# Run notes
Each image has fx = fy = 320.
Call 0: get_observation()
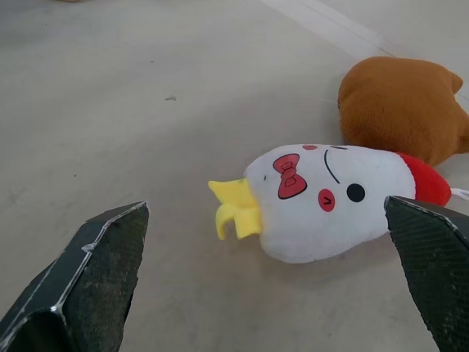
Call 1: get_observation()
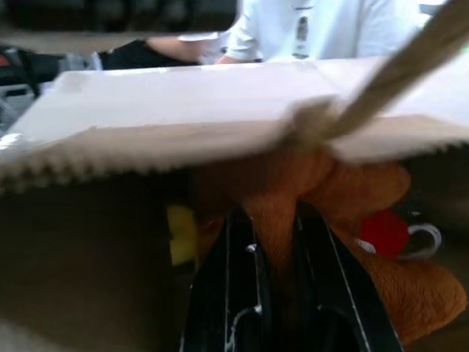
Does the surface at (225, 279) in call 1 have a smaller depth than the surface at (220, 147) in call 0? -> Yes
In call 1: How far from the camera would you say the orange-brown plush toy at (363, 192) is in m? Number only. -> 0.10
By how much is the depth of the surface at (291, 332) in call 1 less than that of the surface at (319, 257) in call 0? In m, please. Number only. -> 0.08
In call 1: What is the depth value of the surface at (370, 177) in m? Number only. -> 0.10
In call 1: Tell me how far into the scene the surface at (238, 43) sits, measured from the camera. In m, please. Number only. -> 0.87
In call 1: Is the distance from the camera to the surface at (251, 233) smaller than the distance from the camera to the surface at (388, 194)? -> Yes
